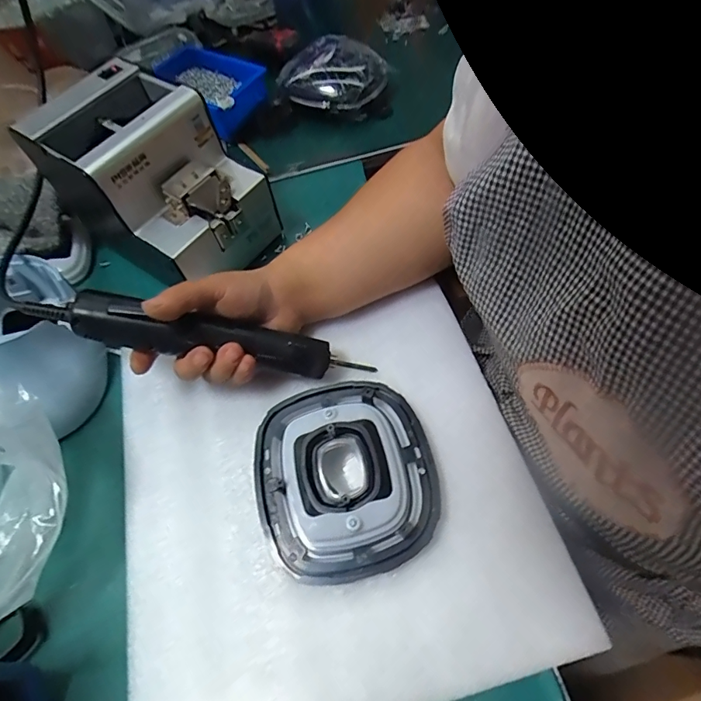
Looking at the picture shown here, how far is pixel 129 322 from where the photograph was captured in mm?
337

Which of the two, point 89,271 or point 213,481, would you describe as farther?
point 89,271

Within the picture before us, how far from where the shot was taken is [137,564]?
33.8cm

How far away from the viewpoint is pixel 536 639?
285 mm

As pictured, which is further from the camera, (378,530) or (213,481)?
(213,481)

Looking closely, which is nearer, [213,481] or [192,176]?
[213,481]

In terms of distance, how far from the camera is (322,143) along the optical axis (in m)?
0.554

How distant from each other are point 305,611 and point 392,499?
3.76 inches

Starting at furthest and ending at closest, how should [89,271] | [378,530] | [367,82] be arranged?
[367,82] > [89,271] > [378,530]

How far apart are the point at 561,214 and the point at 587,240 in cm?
2.6

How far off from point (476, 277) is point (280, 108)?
41.4 cm

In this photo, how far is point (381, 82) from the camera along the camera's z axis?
0.566 m

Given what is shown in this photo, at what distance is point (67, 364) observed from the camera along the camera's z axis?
38.9 centimetres

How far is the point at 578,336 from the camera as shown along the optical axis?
0.258m

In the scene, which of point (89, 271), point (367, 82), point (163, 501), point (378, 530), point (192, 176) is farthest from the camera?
point (367, 82)

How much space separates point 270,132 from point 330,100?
0.087 meters

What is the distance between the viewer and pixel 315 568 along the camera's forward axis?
1.010 feet

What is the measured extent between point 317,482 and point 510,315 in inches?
7.10

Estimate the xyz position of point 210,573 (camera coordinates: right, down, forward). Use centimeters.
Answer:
(-10.2, 16.3, 32.6)

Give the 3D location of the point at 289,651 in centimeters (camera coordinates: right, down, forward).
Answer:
(-4.0, 19.7, 29.2)

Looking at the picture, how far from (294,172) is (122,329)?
0.990 ft

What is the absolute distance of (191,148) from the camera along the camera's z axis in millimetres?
408

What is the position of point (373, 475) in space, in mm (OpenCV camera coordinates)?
(16, 90, 319)
